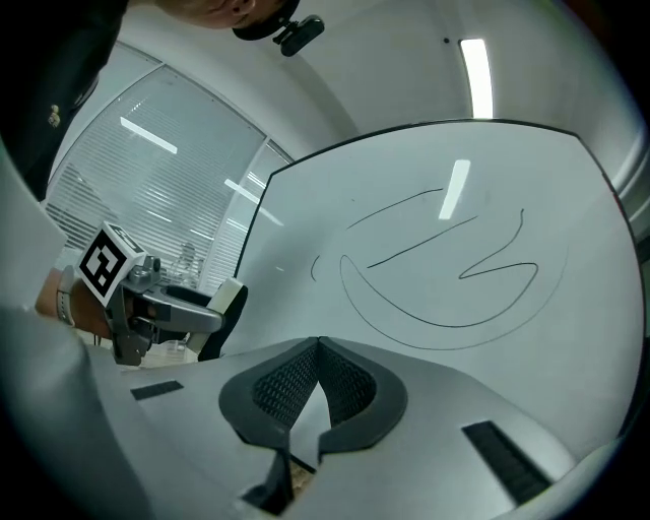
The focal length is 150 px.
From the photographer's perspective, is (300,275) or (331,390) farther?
(300,275)

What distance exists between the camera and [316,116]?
1.528 metres

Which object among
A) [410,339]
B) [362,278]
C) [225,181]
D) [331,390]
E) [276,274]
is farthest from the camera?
[225,181]

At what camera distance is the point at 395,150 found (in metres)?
0.354

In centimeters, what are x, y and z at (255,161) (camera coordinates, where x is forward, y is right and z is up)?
(103.7, -54.3, 75.9)

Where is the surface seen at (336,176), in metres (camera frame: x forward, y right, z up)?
(0.438, 0.038, 0.252)

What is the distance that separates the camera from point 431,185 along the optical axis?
271 millimetres

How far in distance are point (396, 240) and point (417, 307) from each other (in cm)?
12.8

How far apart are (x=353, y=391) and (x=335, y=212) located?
0.370 m

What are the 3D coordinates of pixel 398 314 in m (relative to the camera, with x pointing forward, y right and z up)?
(0.230, 0.122, -0.093)

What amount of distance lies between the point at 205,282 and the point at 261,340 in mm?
741

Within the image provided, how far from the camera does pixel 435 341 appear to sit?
18.5 centimetres

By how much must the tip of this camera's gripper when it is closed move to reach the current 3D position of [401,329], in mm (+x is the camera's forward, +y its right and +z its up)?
(112, 131, -62)

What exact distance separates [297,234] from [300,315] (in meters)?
0.224

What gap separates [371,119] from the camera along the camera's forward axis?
57.60 inches

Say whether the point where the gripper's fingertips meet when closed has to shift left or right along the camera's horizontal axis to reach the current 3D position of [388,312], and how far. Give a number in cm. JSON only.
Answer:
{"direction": "right", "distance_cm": 11.5}

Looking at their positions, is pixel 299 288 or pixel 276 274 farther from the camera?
pixel 276 274

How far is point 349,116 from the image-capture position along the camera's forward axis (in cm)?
150.7

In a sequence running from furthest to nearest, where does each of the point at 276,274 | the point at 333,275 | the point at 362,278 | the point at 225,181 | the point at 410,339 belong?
the point at 225,181 > the point at 276,274 > the point at 333,275 > the point at 362,278 > the point at 410,339

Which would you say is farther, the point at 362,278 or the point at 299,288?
the point at 299,288

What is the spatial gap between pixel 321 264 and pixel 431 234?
234 millimetres

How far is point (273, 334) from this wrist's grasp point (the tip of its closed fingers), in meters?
0.302

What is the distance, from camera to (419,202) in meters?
0.275

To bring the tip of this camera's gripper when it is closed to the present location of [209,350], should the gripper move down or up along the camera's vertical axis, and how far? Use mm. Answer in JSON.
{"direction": "down", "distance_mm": 68}

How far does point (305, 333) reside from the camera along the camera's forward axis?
305 mm

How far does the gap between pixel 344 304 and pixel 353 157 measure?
17.07 inches

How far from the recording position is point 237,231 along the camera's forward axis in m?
0.976
